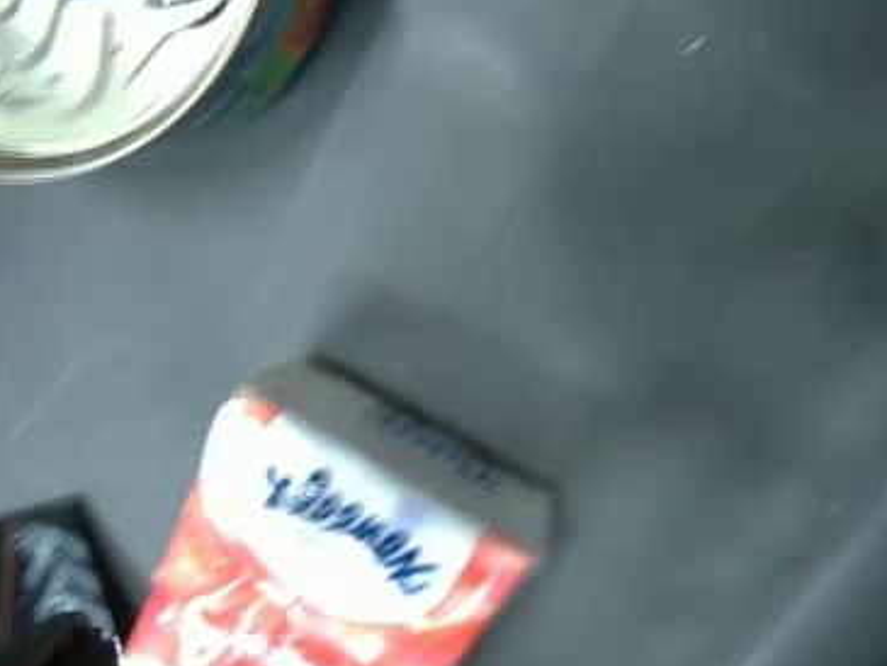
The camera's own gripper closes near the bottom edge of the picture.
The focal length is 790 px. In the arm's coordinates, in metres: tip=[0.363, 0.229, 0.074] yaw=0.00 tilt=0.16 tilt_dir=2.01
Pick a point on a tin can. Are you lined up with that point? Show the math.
Tin can: at (6, 54)
Going straight down, the gripper lands at: (511, 510)
Error right in the picture ≈ -0.081 m
Error up in the picture ≈ 0.071 m
Picture right, in the arm's axes = (cos(yaw), sin(yaw)) = (cos(0.00), sin(0.00)) = (1.000, 0.000)
Picture up, in the arm's axes = (-sin(yaw), cos(yaw)) = (0.000, 1.000)
Move = error right · picture right + error up · picture up = -0.081 · (1.000, 0.000) + 0.071 · (0.000, 1.000) = (-0.081, 0.071) m
New position = tip + move = (0.363, 0.229) + (-0.081, 0.071) = (0.282, 0.300) m
Distance to move = √((-0.081)² + 0.071²) = 0.108 m
Lined up (within 0.02 m)? 0.108 ≥ 0.02, so no
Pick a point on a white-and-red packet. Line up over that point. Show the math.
White-and-red packet: at (358, 543)
Going straight down, the gripper lands at: (511, 510)
Error right in the picture ≈ -0.024 m
Error up in the picture ≈ -0.002 m
Picture right, in the arm's axes = (cos(yaw), sin(yaw)) = (cos(0.00), sin(0.00)) = (1.000, 0.000)
Picture up, in the arm's axes = (-sin(yaw), cos(yaw)) = (0.000, 1.000)
Move = error right · picture right + error up · picture up = -0.024 · (1.000, 0.000) + (-0.002) · (0.000, 1.000) = (-0.024, -0.002) m
New position = tip + move = (0.363, 0.229) + (-0.024, -0.002) = (0.339, 0.227) m
Distance to move = √((-0.024)² + (-0.002)²) = 0.024 m
Lined up already (within 0.02 m)? 0.024 ≥ 0.02, so no
